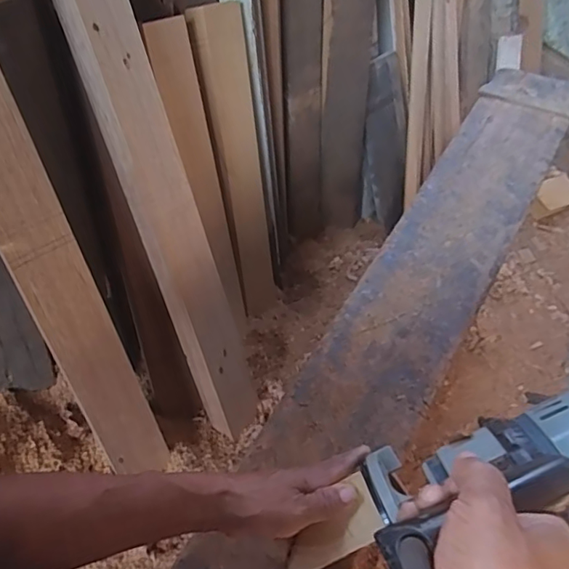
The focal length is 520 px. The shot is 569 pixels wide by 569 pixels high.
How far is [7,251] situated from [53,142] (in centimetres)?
20.1

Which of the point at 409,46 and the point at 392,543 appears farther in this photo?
the point at 409,46

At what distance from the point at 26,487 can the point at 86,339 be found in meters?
0.396

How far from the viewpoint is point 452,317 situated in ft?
2.870

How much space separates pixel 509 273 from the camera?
168.9cm

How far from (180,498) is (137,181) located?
1.861 ft

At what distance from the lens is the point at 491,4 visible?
5.289 ft

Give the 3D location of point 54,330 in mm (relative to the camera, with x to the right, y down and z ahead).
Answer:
(-365, 72, 759)

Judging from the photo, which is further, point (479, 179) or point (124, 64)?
point (479, 179)

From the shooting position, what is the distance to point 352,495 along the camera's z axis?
48.2cm

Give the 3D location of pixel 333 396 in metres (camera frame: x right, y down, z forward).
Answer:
(0.061, 0.160, 0.768)

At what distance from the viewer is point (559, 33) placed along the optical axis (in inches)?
68.26

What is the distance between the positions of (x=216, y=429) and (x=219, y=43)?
0.803m

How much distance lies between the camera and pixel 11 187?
661 mm

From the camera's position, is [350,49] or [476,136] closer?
[476,136]

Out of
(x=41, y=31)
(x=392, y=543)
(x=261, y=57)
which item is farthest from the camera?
(x=261, y=57)

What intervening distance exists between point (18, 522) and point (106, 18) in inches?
27.94

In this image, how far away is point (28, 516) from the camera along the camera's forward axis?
15.45 inches

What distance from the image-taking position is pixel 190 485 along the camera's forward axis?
1.473ft

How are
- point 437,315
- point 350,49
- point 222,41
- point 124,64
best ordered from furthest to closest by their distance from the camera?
1. point 350,49
2. point 222,41
3. point 437,315
4. point 124,64

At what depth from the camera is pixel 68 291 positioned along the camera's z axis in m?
0.740

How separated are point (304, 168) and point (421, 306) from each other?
67.7 cm

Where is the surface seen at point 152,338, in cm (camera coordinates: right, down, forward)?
(-29.1, 11.4, 106.7)
